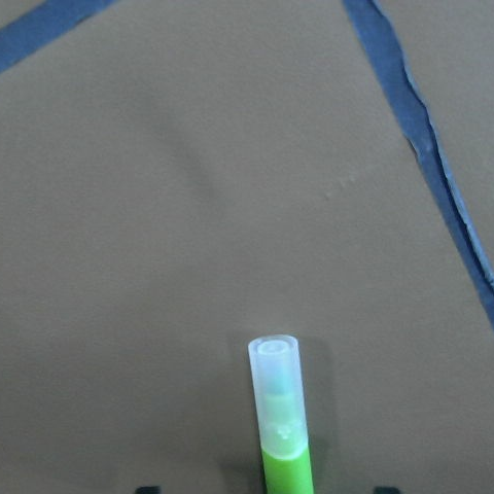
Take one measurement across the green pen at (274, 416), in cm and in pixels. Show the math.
True size ≈ 1.5 cm
Edge pixels: (257, 418), (304, 413)
Size in the image = sqrt((304 - 257)^2 + (418 - 413)^2) = 47 px
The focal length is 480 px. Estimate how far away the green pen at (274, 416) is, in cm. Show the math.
Distance = focal length * true size / size in the image = 480 * 1.5 / 47 = 15.3 cm
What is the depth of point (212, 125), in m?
0.143
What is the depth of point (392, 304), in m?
0.155
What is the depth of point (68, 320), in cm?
15.5
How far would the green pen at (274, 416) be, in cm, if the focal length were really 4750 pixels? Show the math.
Distance = focal length * true size / size in the image = 4750 * 1.5 / 47 = 151.6 cm
